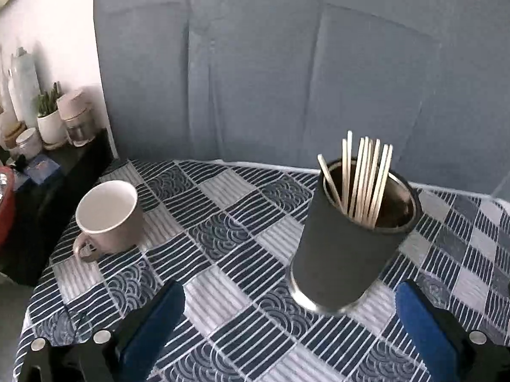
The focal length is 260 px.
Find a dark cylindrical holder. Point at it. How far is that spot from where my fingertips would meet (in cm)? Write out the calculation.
Where the fingertips would meet: at (287, 276), depth ≈ 13.1 cm
Dark cylindrical holder: at (340, 257), depth ≈ 24.2 cm
Forward = object depth − fingertip depth = 24.2 − 13.1 = 11.1 cm
Right of the fingertips ≈ 4.9 cm
Down from the fingertips ≈ 1.1 cm
Distance = √(forward² + right² + down²) = √(11.1² + 4.9² + 1.1²) = 12.2 cm
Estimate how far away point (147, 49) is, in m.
0.326
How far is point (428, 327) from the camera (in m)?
0.079
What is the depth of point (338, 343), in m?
0.288
